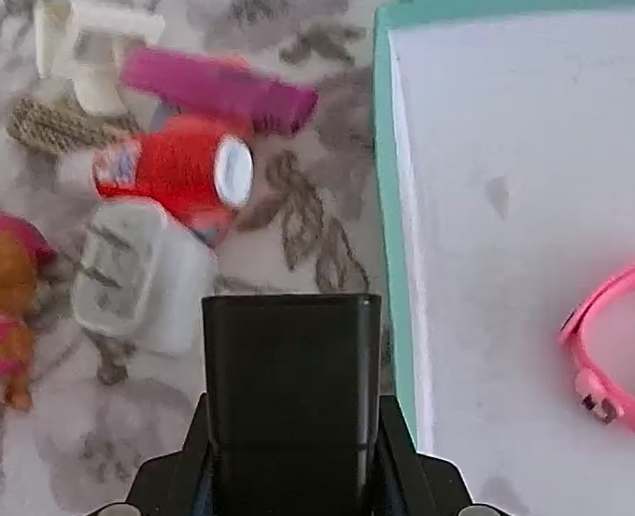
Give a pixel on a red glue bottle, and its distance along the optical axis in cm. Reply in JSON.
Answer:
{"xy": [177, 168], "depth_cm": 17.3}

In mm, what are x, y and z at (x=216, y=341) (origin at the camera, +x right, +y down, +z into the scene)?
(-16, 14, 92)

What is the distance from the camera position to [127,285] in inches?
6.46

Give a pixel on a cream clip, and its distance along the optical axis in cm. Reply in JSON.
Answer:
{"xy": [85, 52], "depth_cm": 21.3}

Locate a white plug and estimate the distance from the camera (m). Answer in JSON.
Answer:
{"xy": [141, 287], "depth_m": 0.163}

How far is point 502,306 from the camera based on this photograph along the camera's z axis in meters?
0.172

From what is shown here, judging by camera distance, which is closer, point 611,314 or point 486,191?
point 611,314

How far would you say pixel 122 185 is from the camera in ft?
0.593

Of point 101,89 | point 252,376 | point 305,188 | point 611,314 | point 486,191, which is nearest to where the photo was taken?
point 252,376

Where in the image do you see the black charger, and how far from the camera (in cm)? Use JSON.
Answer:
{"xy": [289, 423], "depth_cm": 9.2}

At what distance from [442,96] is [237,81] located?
7.3 cm

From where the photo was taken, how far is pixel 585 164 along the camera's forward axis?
7.03 inches

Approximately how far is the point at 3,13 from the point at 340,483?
33.3cm

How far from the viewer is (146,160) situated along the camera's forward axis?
17.8 cm

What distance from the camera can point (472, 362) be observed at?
170 mm

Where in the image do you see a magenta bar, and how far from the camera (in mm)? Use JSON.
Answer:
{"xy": [221, 88], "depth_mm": 193}

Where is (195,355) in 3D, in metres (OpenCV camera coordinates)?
(-0.042, 0.034, 0.196)

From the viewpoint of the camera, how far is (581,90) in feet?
0.611

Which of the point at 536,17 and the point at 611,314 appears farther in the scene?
the point at 536,17

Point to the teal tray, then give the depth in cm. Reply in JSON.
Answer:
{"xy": [388, 200], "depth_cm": 16.3}

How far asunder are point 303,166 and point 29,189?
0.132m

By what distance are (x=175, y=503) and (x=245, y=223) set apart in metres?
0.135

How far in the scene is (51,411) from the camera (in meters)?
0.203
